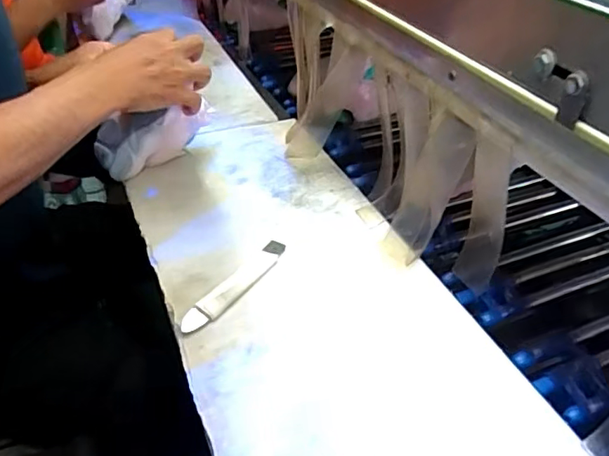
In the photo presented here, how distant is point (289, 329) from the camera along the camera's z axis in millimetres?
565

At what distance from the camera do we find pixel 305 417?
485 mm

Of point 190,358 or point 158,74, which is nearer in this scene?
point 190,358

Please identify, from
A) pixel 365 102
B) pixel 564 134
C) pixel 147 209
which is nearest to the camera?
pixel 564 134

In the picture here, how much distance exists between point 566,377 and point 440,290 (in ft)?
0.510

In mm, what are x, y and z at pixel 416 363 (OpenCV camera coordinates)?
(109, 132, 534)

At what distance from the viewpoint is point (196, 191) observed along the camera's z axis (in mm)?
772

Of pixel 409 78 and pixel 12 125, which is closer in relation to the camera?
pixel 12 125

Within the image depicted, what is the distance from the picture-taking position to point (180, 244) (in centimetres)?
67.8

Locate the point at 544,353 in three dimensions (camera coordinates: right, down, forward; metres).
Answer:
(0.264, 0.139, 0.599)

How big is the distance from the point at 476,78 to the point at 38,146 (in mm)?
401

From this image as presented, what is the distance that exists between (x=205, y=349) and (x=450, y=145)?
32.5 cm

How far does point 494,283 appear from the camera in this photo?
2.238ft

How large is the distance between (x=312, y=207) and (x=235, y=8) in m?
0.906

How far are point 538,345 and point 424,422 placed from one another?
20.5cm

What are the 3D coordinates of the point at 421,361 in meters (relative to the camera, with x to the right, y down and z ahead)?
(0.115, 0.131, 0.536)

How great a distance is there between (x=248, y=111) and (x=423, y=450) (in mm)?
694

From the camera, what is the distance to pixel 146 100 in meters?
0.622

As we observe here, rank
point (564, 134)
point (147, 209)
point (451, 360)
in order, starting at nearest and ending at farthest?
point (564, 134) < point (451, 360) < point (147, 209)

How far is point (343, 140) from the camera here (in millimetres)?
990

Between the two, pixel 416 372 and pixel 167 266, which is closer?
pixel 416 372

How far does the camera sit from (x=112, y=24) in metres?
1.329

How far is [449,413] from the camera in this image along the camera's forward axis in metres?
0.489
